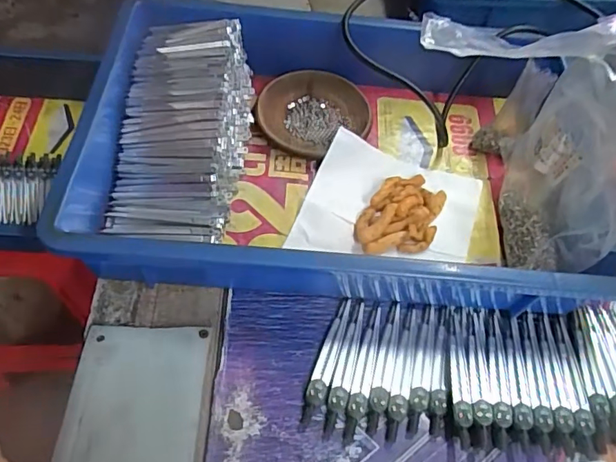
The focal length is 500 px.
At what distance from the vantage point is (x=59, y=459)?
1.079 feet

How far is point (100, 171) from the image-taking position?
43.4 cm

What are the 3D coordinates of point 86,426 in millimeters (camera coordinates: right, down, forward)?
(-157, 139, 345)

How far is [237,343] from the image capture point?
0.389 metres

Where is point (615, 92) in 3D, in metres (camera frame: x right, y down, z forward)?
(0.209, -0.093, 0.350)

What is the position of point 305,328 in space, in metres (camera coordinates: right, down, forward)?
(-0.002, 0.080, 0.401)

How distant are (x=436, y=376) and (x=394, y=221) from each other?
137mm

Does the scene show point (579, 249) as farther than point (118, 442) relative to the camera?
Yes

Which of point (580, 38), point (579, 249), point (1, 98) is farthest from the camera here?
point (1, 98)

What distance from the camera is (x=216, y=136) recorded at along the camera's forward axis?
433 millimetres

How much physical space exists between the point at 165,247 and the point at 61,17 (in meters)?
1.438

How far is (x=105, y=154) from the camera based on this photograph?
438mm

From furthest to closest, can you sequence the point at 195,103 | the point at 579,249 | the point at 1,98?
the point at 1,98 → the point at 195,103 → the point at 579,249

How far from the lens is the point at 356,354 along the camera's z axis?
0.392 meters

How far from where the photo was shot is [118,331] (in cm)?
38.2

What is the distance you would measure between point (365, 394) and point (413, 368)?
0.148ft

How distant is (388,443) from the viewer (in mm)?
358

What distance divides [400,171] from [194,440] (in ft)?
0.978

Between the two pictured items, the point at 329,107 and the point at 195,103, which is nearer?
the point at 195,103

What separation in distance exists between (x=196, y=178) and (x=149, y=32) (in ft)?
0.552

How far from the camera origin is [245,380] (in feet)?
1.229

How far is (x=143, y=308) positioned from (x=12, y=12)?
1448 mm

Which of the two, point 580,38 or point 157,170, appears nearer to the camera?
point 580,38
